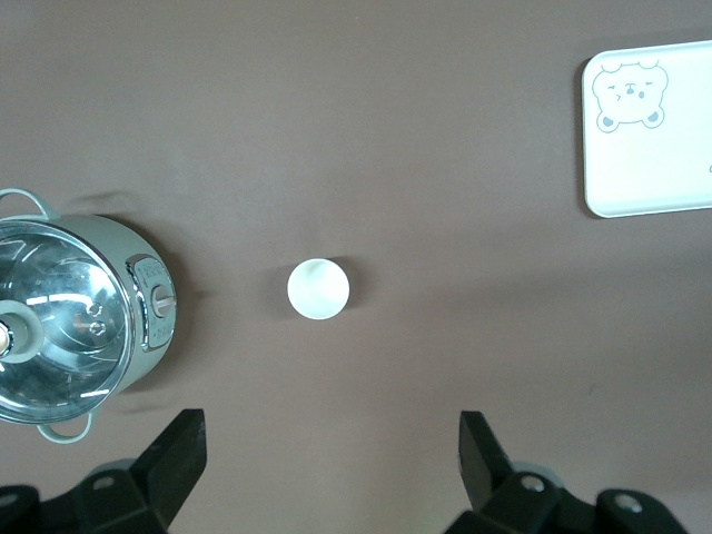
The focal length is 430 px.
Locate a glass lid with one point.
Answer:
(66, 322)

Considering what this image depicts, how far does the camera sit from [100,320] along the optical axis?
527mm

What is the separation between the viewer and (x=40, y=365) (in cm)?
54.9

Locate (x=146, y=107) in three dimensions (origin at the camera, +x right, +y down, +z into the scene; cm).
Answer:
(-29.4, -22.7, 59.0)

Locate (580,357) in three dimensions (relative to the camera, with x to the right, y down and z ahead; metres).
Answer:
(0.329, 0.128, 0.638)

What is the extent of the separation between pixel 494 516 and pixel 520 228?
1.876 ft

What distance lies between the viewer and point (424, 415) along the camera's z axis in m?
0.651

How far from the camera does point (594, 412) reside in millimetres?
650

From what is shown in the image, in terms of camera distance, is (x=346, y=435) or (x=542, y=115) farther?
(x=346, y=435)

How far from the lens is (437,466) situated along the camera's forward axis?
0.663m

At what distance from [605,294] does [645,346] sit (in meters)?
0.104

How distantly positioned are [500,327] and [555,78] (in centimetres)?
35.5

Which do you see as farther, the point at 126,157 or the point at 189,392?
the point at 189,392

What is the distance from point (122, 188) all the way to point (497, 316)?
1.862 feet

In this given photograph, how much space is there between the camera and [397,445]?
25.92 inches

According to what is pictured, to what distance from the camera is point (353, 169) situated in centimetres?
60.1

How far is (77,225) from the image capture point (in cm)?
50.8
